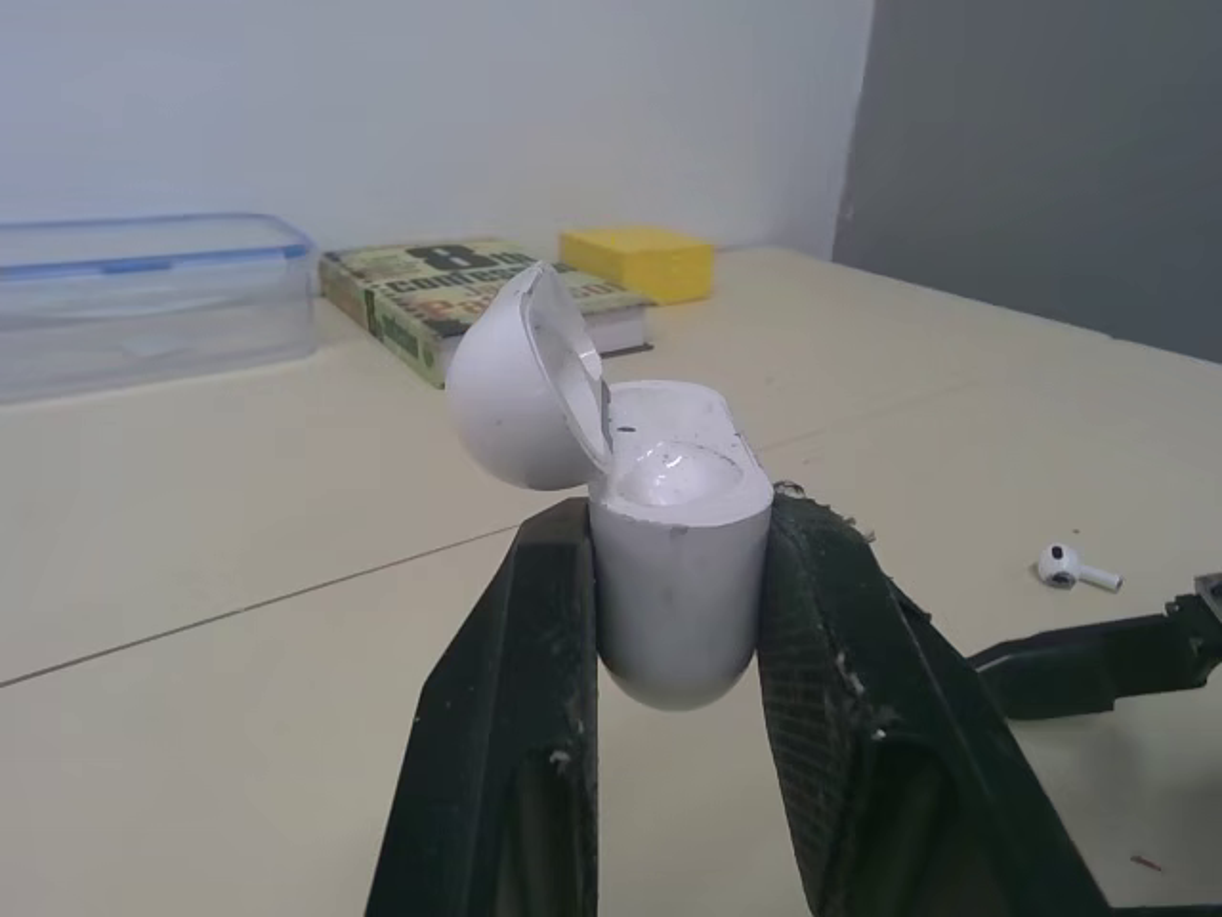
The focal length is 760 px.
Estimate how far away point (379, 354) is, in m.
0.496
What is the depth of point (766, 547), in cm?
8.3
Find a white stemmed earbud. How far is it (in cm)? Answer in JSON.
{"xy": [1058, 568], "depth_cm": 28.9}
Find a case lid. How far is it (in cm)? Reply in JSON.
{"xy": [527, 396], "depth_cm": 7.6}
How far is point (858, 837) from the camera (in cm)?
6.3
